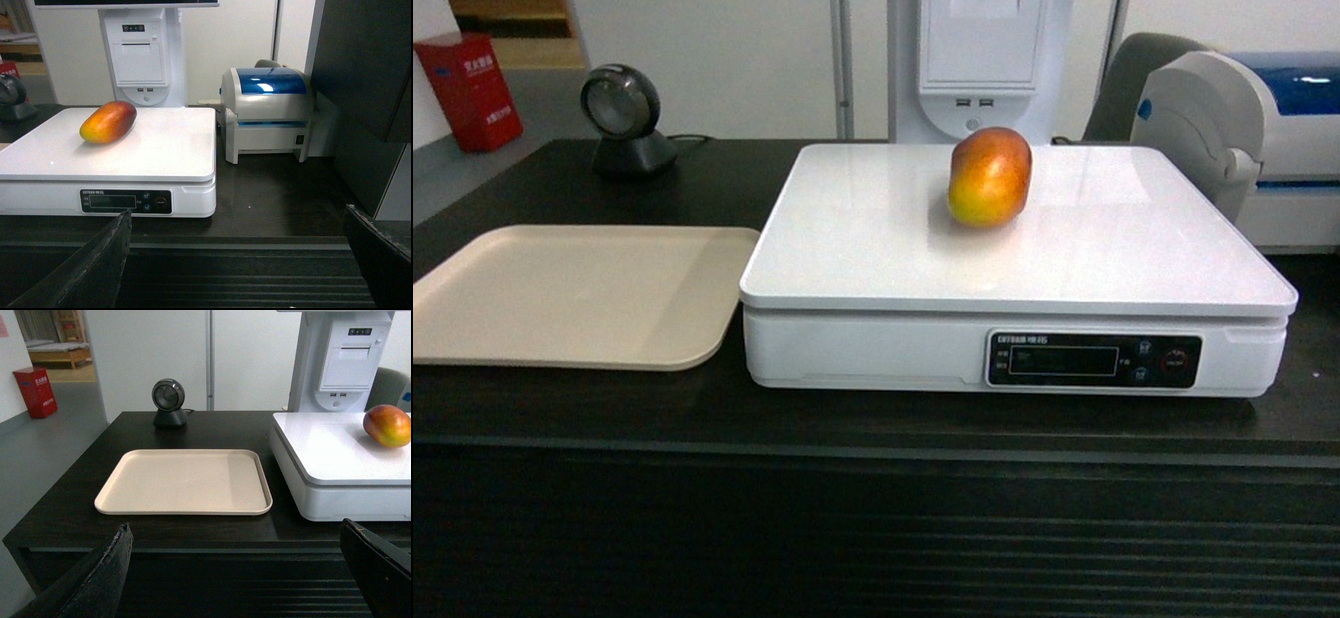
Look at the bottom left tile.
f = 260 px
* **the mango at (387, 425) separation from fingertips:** 42.4 cm
